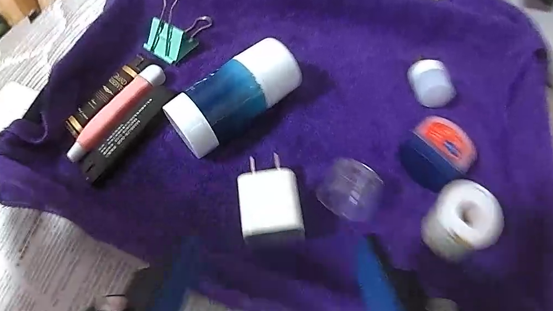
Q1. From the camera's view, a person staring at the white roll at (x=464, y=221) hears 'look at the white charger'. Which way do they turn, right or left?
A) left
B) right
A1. A

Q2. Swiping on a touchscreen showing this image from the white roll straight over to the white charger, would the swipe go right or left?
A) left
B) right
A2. A

